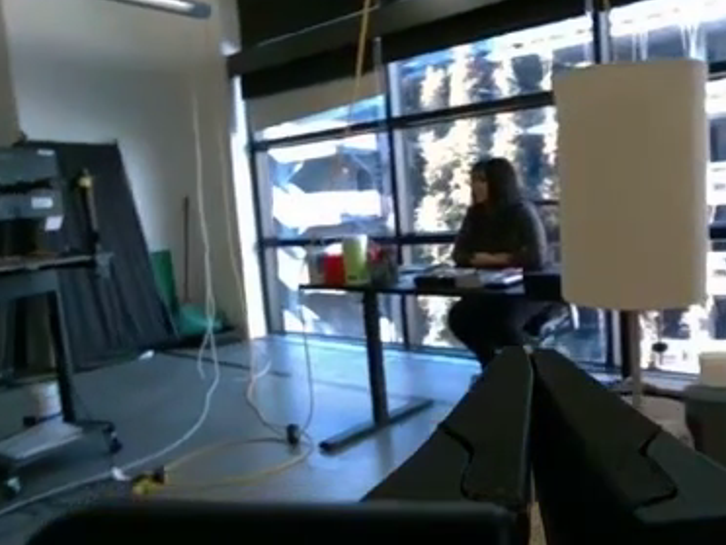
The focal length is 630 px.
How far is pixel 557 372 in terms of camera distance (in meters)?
0.091

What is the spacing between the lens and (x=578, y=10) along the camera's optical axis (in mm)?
3327

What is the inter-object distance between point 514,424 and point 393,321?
14.760 feet

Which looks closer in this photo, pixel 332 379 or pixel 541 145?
pixel 541 145

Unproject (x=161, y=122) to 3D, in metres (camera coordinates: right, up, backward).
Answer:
(-1.506, 1.148, -5.101)

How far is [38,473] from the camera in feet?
9.936

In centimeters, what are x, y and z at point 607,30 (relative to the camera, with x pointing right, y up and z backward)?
(131.8, 131.0, -322.6)

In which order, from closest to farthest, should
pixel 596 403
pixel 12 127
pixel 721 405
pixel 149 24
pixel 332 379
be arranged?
1. pixel 596 403
2. pixel 721 405
3. pixel 332 379
4. pixel 12 127
5. pixel 149 24

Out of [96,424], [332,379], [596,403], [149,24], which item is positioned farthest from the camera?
[149,24]

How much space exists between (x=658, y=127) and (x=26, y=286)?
3011 millimetres

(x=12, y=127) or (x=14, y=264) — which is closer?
(x=14, y=264)

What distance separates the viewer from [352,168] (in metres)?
4.642

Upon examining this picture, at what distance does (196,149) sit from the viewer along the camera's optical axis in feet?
17.257

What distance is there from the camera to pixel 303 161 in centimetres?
493.3

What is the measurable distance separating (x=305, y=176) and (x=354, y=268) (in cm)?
237.2

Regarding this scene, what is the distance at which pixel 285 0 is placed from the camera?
4.639 meters

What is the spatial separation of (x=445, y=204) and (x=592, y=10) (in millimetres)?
1484

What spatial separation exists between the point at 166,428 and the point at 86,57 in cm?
281.3

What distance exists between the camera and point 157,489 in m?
2.742

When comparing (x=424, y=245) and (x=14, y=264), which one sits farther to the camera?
(x=424, y=245)

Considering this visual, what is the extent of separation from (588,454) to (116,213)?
522.7 centimetres

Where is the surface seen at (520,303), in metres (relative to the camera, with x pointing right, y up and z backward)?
(0.676, -0.134, -2.643)

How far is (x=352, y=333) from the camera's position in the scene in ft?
15.488
